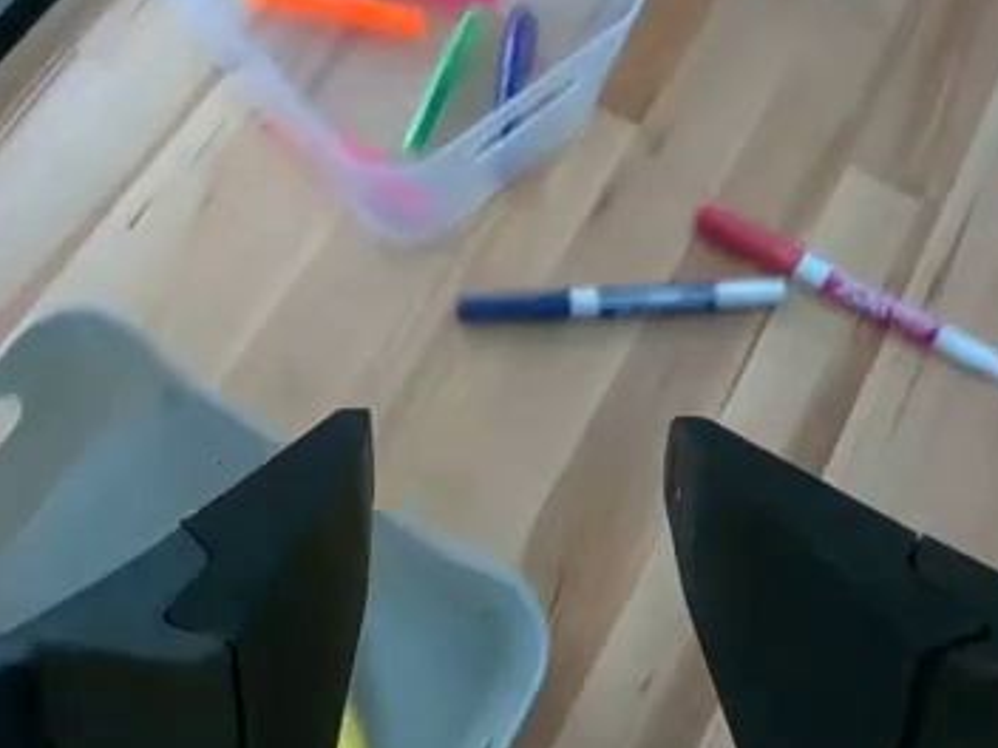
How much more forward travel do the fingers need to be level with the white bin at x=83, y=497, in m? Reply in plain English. Depth-wise, along the approach, the white bin at x=83, y=497 lies in front of the fingers by 0.205 m.
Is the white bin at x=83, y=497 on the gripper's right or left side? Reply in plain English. The side of the gripper that the white bin at x=83, y=497 is on is the left.
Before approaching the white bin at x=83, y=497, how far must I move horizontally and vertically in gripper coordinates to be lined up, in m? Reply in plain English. Aligning the claw with the white bin at x=83, y=497 in the gripper's own frame takes 0.152 m left and 0.133 m down.
